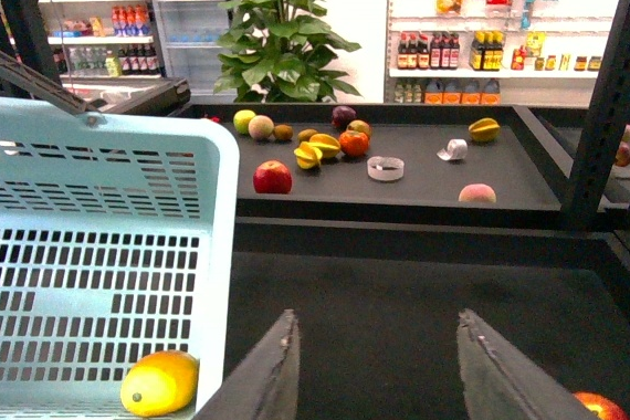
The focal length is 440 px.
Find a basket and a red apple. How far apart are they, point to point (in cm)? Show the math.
Basket: at (90, 172), depth ≈ 44.9 cm
Red apple: at (272, 177), depth ≈ 104.1 cm
Offset in the image plane ≈ 12.0 cm
Depth offset = 104.1 − 44.9 = 59.2 cm
Distance = √(offset in the image plane² + depth offset²) = √(12.0² + 59.2²) = 60.4 cm
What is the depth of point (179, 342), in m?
0.51
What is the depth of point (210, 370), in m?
0.33
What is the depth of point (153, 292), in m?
0.53
